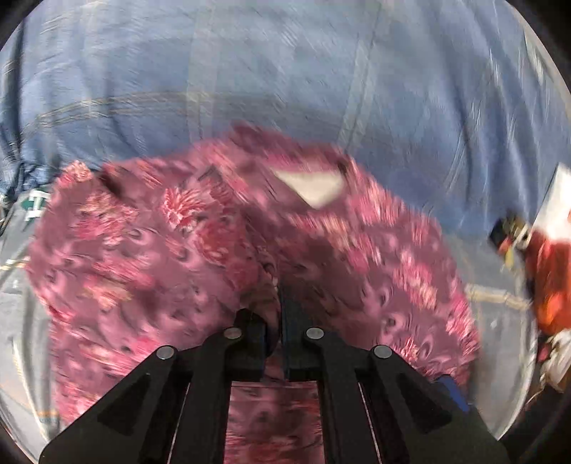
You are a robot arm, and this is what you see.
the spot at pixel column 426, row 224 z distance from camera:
24.7cm
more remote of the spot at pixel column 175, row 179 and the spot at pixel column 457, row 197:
The spot at pixel column 457, row 197
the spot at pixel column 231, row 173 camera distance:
23.7cm
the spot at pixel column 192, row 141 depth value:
24.6cm
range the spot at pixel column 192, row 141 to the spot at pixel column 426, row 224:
32.6cm
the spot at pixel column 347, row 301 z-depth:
17.5cm
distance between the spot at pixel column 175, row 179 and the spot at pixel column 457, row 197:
41.1cm
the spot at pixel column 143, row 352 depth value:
11.0cm
